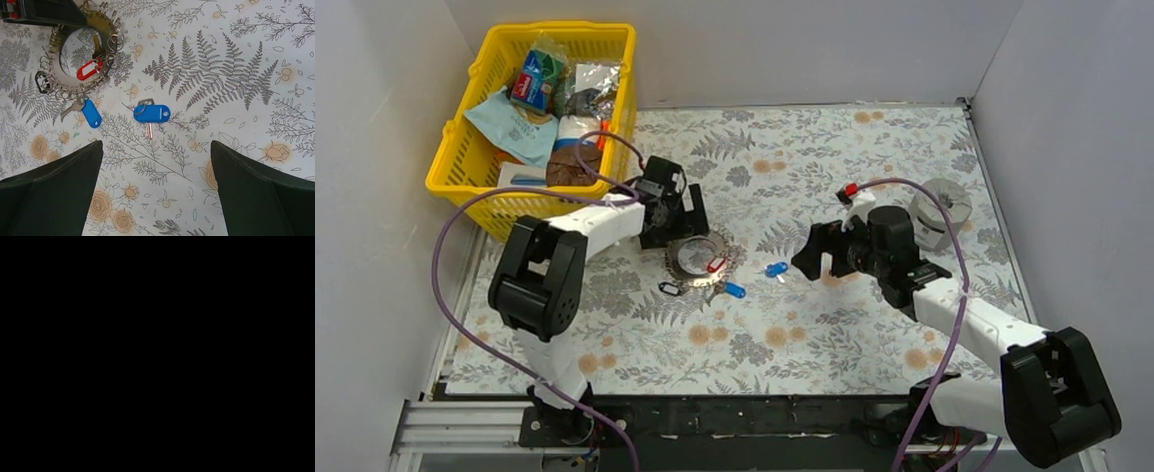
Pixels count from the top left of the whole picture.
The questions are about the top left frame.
Q: Where is the loose blue-tagged key seen at (151, 113) left-right relative to the gripper fingers, and how far?
A: Left: 0.6 cm
Q: How far ahead of the fingertips, in the direction they point, is the loose blue-tagged key seen at (151, 113)?
A: 8.2 cm
